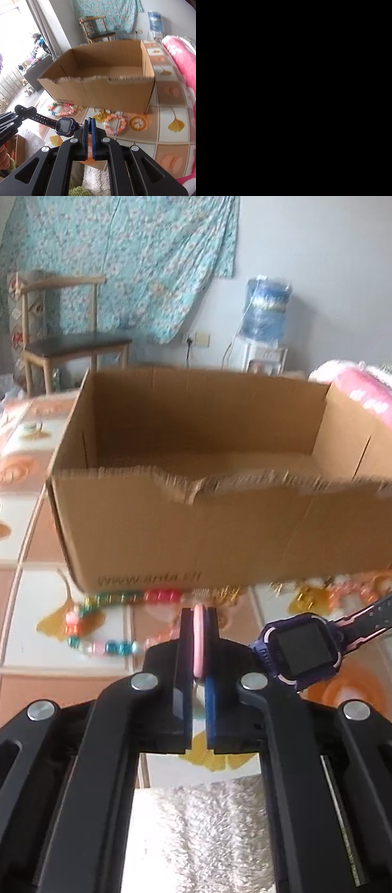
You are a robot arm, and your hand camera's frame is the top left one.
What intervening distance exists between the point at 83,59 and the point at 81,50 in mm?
49

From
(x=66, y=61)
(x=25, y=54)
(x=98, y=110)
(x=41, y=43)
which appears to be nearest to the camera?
(x=98, y=110)

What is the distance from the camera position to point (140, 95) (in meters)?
0.160

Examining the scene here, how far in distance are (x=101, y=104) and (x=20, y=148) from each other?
113.3cm

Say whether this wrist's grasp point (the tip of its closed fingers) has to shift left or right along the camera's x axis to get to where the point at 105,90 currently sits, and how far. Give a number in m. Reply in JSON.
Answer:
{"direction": "right", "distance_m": 0.026}

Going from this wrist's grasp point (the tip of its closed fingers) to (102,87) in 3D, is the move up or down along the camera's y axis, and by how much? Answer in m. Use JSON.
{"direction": "up", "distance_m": 0.059}

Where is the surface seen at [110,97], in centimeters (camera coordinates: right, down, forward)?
(2.5, -0.1, 19.4)

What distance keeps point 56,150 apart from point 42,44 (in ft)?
6.818

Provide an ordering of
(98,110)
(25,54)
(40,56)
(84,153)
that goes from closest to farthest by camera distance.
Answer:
(84,153) < (98,110) < (40,56) < (25,54)

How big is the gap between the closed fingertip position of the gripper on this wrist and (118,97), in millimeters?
87

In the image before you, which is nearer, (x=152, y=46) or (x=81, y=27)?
(x=152, y=46)

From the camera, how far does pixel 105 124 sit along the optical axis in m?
0.218

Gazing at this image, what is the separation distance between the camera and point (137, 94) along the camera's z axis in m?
0.159

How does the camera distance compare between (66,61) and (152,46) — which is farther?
(152,46)

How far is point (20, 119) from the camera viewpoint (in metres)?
0.131

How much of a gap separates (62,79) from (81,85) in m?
0.044

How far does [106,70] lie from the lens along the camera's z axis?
36.3 centimetres

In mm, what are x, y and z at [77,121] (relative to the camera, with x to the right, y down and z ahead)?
(-55, 65, 245)

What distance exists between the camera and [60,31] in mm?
1230

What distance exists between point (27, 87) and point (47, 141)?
65.45 inches

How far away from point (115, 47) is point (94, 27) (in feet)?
5.703

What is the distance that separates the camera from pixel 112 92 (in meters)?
0.178

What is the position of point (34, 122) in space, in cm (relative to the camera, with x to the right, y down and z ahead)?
(-23.3, 9.1, 27.9)

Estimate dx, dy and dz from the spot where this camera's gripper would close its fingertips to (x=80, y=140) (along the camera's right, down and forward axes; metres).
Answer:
(-0.006, 0.003, -0.044)

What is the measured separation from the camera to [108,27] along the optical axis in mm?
1437

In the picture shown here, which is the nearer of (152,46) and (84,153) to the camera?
(84,153)

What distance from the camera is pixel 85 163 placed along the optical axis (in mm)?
165
